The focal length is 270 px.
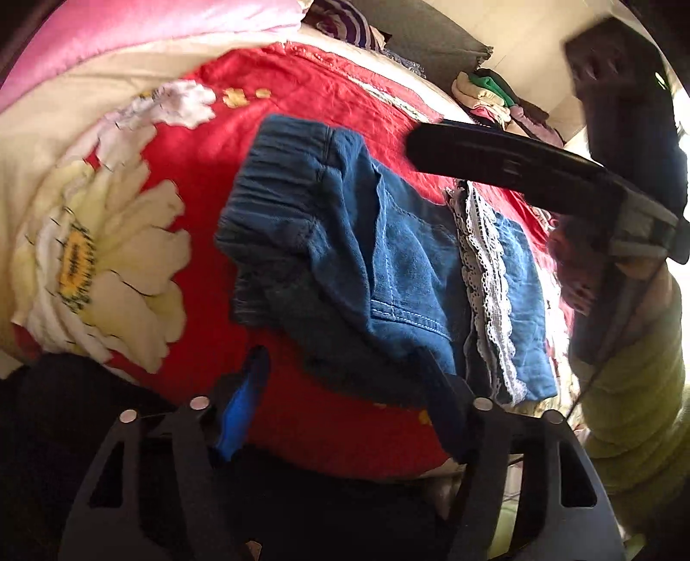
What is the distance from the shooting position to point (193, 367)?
0.111m

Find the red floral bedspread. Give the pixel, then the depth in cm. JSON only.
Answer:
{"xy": [208, 158], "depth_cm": 14.0}

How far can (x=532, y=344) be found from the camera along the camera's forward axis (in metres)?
0.225

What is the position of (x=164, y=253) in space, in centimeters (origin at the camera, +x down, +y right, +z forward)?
(-1.6, -8.9, 11.1)

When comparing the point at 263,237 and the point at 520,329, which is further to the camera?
the point at 520,329

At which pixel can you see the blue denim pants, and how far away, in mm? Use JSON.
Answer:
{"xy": [380, 268], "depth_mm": 129}

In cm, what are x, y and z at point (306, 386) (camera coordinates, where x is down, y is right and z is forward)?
(5.4, -1.9, 13.3)

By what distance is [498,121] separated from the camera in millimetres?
1354

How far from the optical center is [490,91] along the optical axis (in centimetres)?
127.9

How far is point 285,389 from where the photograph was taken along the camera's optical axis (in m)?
0.129

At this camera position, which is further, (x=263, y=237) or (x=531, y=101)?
(x=531, y=101)

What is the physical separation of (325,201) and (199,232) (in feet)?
0.227

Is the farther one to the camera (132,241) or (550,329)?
(550,329)

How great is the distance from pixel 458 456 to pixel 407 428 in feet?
0.346

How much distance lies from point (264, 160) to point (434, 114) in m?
0.663

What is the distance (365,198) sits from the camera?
0.472ft

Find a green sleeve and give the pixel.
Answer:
(634, 401)

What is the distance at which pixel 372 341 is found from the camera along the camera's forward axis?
111 millimetres

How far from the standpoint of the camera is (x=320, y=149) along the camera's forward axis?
0.377 ft

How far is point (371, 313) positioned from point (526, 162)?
86mm
